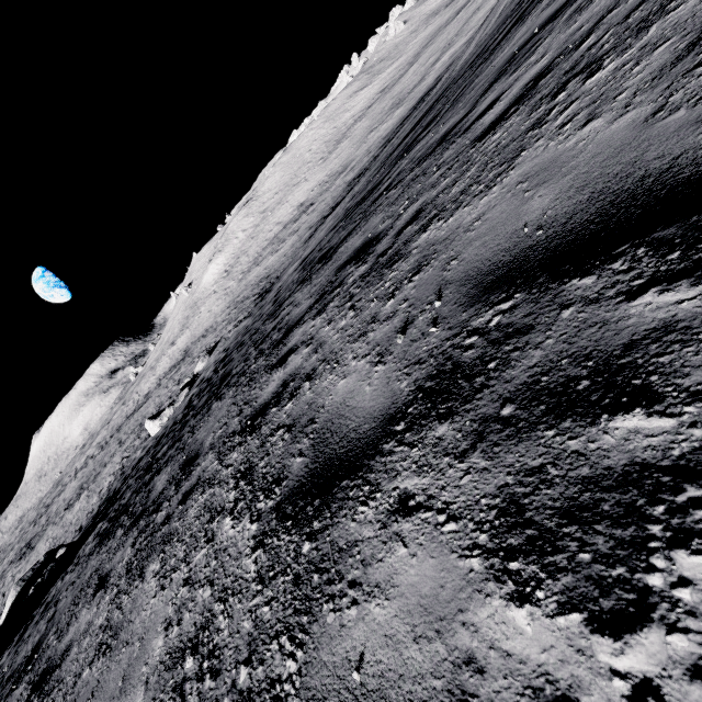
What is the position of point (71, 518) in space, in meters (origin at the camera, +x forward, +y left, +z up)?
(35.28, 28.06, -16.81)

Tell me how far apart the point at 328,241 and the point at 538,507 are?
34.4ft

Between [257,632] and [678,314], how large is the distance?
1963 millimetres

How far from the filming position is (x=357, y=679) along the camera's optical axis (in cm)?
103

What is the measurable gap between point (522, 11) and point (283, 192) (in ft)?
206

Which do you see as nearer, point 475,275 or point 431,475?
point 431,475

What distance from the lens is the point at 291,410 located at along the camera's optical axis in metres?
3.09

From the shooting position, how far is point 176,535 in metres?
3.50

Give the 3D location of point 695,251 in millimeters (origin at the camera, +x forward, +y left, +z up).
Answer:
(1037, -1019, 293)

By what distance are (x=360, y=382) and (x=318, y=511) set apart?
0.85 metres

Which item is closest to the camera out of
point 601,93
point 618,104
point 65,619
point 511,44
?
point 618,104

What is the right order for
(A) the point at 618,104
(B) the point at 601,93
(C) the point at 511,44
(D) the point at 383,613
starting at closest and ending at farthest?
(D) the point at 383,613 → (A) the point at 618,104 → (B) the point at 601,93 → (C) the point at 511,44

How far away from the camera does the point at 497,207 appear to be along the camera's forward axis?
234cm

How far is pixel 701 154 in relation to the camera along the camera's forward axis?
1253mm

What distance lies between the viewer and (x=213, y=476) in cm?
379

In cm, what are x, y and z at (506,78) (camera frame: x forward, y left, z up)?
(476, -211, 370)

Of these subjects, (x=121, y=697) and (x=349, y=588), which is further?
(x=121, y=697)

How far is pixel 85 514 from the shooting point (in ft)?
97.9

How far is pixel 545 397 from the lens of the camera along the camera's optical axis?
1.13m

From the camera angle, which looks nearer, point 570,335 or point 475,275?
point 570,335

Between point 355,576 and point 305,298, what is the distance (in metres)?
5.69

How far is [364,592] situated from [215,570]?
4.98 feet

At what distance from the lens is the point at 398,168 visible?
26.4 ft
